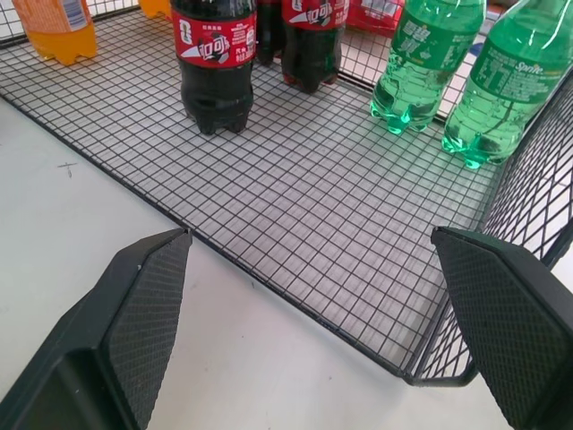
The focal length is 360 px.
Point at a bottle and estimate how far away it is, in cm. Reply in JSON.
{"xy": [436, 31], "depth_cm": 26.1}
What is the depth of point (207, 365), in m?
0.19
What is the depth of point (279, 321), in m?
0.21
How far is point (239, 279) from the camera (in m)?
0.22
